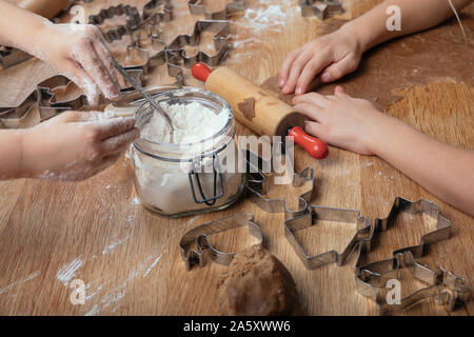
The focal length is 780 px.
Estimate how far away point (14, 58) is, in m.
1.07
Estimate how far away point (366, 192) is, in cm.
84.2
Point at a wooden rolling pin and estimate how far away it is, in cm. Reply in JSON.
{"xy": [259, 107], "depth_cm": 89.6}
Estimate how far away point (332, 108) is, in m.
0.92
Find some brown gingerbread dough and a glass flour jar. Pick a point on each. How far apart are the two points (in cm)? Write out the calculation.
Brown gingerbread dough: at (258, 285), depth: about 70.2 cm
Glass flour jar: at (188, 162), depth: about 76.4 cm
Difference in the image plane: about 13.1 cm
Depth difference = 76.4 - 70.2 = 6.2 cm
Straight-line distance = sqrt(difference in the image plane^2 + depth difference^2) = sqrt(13.1^2 + 6.2^2) = 14.5 cm
